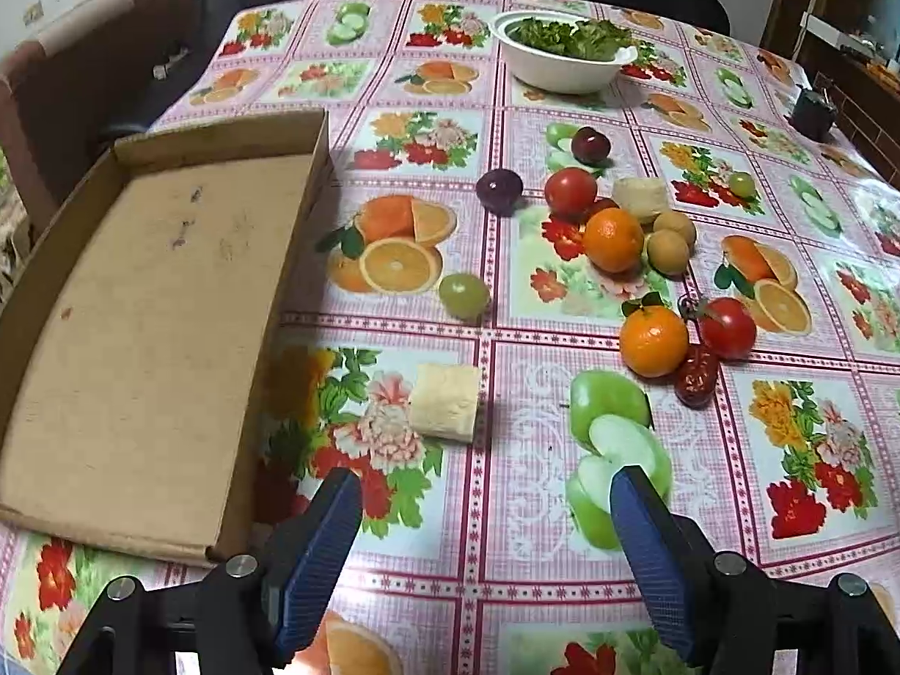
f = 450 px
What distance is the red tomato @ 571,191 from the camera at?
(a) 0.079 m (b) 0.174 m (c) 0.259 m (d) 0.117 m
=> c
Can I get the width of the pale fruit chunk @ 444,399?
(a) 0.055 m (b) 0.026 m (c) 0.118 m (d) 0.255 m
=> b
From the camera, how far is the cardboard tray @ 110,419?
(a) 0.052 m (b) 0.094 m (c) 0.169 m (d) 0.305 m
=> c
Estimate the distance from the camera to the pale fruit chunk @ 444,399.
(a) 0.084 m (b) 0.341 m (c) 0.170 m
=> c
